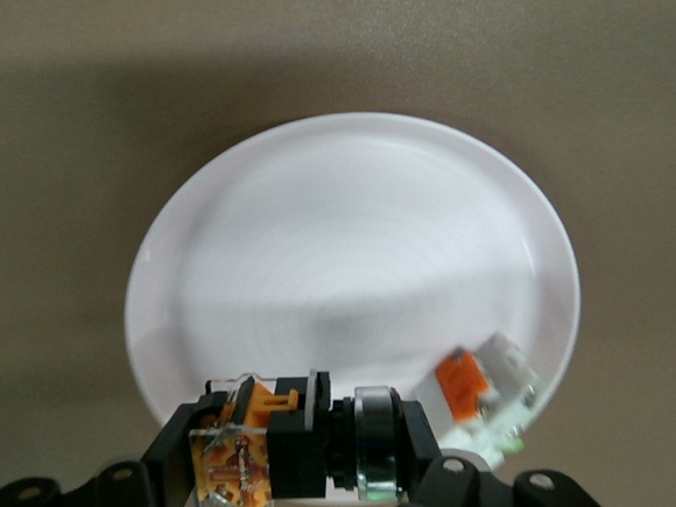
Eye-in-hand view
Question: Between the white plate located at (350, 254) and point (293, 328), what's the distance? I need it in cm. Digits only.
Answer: 4.3

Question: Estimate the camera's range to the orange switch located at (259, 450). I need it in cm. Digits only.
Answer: 13.1

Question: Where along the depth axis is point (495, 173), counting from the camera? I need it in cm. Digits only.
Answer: 17.1

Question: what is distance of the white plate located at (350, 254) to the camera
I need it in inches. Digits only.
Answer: 7.4

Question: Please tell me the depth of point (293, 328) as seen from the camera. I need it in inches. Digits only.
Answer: 7.9

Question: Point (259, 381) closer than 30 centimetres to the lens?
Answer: yep

